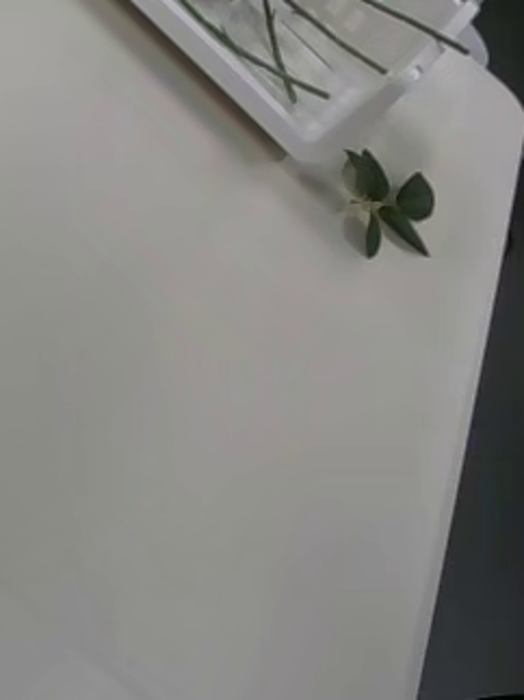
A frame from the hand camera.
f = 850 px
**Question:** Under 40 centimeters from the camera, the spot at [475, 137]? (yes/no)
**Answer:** no

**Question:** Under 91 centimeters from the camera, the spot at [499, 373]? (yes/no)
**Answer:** no

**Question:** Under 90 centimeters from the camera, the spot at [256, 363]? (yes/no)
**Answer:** yes

